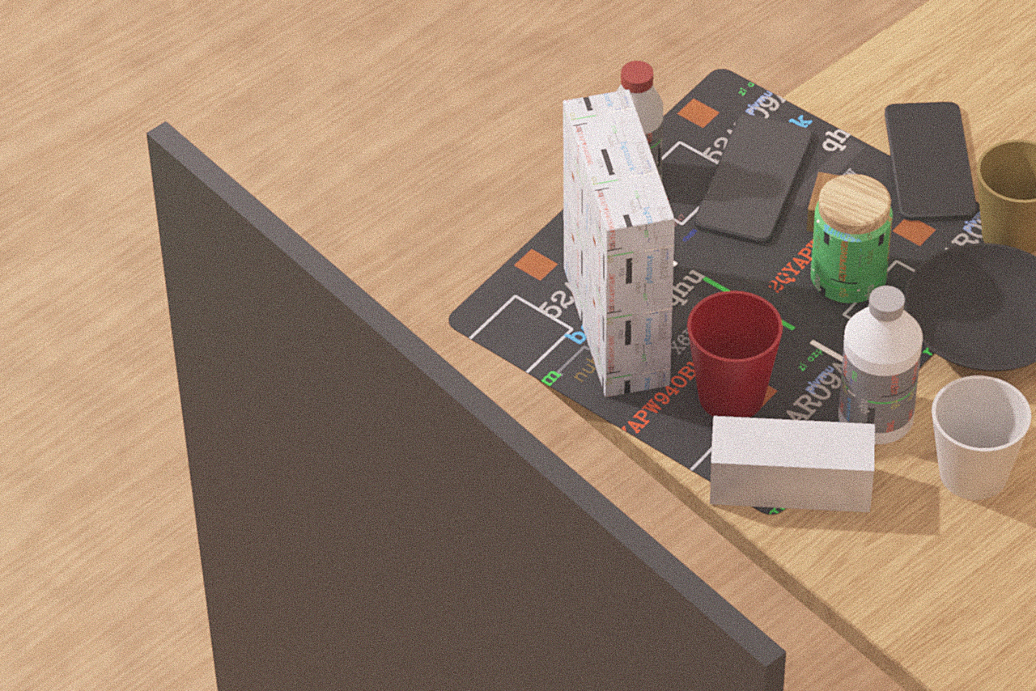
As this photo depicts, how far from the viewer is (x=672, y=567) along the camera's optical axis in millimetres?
2593

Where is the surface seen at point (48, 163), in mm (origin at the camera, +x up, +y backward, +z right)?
(223, -4435, -573)

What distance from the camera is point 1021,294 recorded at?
3.33 meters

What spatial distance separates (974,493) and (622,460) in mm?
977

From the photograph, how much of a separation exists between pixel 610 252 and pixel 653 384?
19.1cm

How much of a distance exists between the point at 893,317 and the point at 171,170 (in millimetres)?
655

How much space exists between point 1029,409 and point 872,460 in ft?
0.47

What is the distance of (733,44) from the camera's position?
4557 millimetres

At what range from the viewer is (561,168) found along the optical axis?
441.7cm

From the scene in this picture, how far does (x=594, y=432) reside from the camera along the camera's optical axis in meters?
4.14

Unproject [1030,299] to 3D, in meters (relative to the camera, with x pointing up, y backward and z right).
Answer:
(0.042, -3.325, 0.470)

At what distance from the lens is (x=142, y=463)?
4.12 m

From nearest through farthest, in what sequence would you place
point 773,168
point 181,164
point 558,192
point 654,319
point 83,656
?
point 181,164, point 654,319, point 773,168, point 83,656, point 558,192

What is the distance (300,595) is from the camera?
3.15 metres

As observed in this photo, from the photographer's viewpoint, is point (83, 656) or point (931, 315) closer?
point (931, 315)

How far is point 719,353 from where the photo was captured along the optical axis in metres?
3.26

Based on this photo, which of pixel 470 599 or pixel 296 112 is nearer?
pixel 470 599
